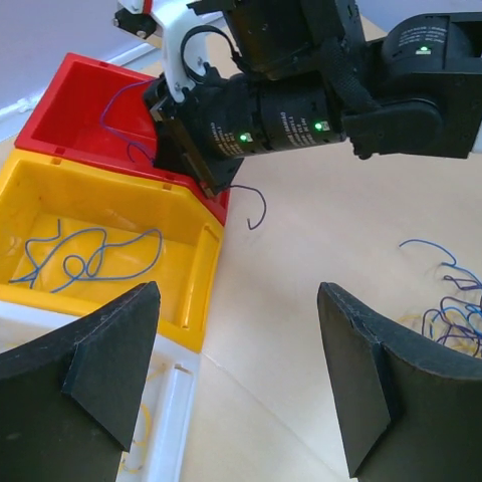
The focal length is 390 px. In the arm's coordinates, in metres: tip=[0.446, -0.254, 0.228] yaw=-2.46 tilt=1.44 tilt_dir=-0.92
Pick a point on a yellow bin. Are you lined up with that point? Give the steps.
Yellow bin: at (83, 216)
Spot straight below the gripper: (196, 388)
Offset right in the image ≈ -0.114 m
Offset up in the image ≈ 0.152 m
Image right, in the arm's axes = (cos(yaw), sin(yaw)) = (cos(-2.46), sin(-2.46)) = (-0.777, -0.630)
Image up, in the arm's axes = (-sin(yaw), cos(yaw)) = (0.630, -0.777)
Move = offset right · image right + offset up · image up = -0.114 · (-0.777, -0.630) + 0.152 · (0.630, -0.777) = (0.184, -0.046) m
Target = tip + move = (0.446, -0.254) + (0.184, -0.046) = (0.630, -0.300) m
Length of the move = √(0.184² + (-0.046)²) = 0.190 m
Lined up (within 0.02 m)? 0.190 ≥ 0.02, so no
